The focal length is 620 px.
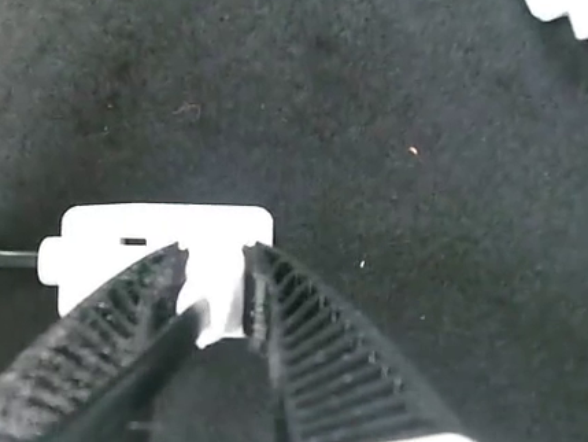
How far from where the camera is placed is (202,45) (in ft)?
0.507

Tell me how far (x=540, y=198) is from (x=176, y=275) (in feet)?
0.297

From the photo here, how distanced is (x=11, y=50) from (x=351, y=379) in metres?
0.122

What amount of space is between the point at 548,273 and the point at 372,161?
4.9 centimetres

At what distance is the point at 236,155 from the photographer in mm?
155

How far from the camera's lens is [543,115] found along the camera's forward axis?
15.4 centimetres

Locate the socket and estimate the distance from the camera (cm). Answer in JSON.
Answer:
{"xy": [158, 229], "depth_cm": 13.3}

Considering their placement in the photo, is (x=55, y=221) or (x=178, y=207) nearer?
(x=178, y=207)

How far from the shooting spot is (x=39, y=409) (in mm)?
83

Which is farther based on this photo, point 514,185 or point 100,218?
point 514,185

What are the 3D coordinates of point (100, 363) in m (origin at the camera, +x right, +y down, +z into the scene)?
(-0.029, 0.021, 0.092)

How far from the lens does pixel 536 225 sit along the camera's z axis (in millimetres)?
155

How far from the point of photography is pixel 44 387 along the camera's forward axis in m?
0.086

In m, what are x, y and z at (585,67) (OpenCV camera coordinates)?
(0.070, -0.037, 0.154)

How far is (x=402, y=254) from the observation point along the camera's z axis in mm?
156

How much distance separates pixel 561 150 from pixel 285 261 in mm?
76

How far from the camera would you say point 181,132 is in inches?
6.11
